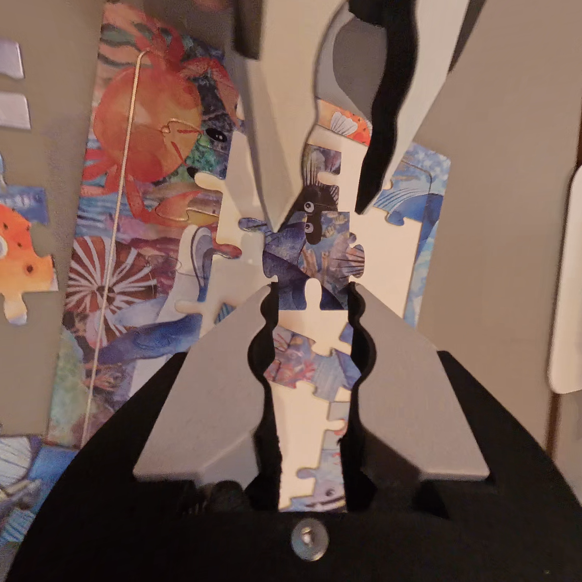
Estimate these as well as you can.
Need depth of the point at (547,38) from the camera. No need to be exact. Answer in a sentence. Its depth is about 10 inches.
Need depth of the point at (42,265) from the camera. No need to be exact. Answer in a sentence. Its depth is about 6 inches.
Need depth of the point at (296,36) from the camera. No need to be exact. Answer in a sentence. Its depth is about 4 inches.
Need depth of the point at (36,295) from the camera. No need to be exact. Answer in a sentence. Its depth is about 6 inches.
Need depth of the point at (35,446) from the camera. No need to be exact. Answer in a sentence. Its depth is about 6 inches.
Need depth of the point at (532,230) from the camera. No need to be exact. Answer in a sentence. Its depth is about 11 inches.
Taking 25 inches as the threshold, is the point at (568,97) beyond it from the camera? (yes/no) No.
